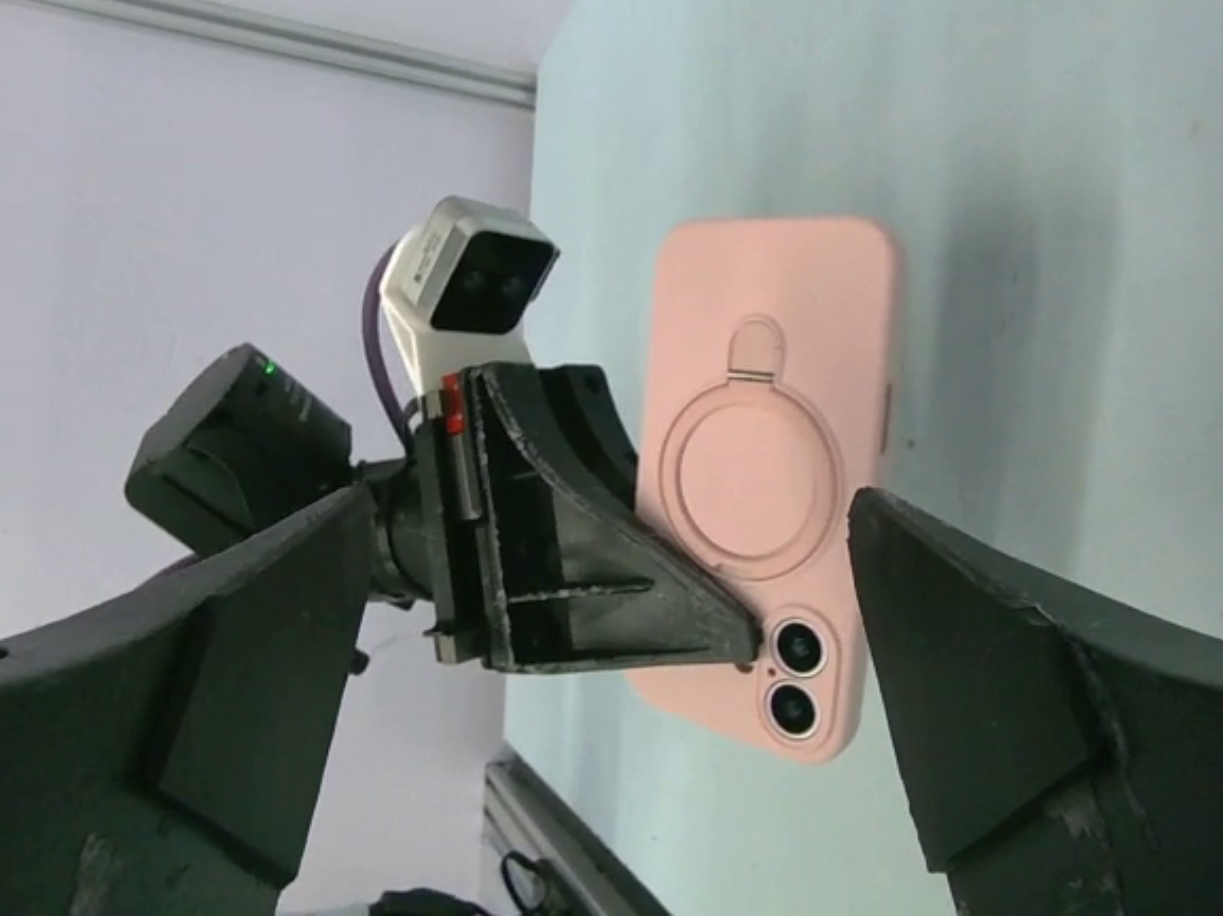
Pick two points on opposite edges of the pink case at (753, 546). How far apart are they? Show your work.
True size ≈ 14.4 cm
Edge pixels: (737, 736), (783, 221)
Size in the image = sqrt((783 - 737)^2 + (736 - 221)^2) = 517 px
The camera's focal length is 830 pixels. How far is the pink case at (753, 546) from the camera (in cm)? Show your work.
Depth = focal length * true size / size in the image = 830 * 14.4 / 517 = 23.1 cm
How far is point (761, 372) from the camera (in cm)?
22.7
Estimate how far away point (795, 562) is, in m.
0.222
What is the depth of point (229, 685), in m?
0.096
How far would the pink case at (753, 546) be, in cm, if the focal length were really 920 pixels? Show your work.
Depth = focal length * true size / size in the image = 920 * 14.4 / 517 = 25.6 cm
